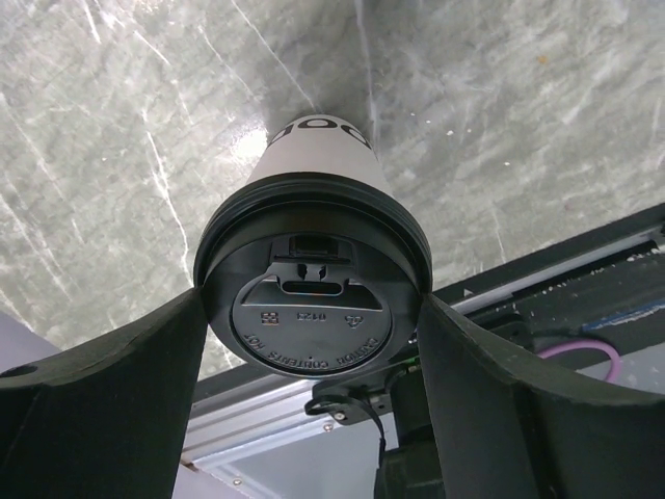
Distance, the spot at pixel (450,259) to the spot at pixel (565,361)? [mm] Number only.
173
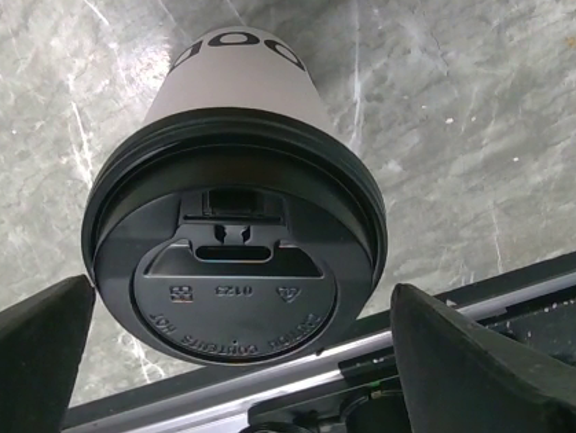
Distance, the spot at pixel (542,348) to the spot at pixel (88,156)? [mm] Number only.
317
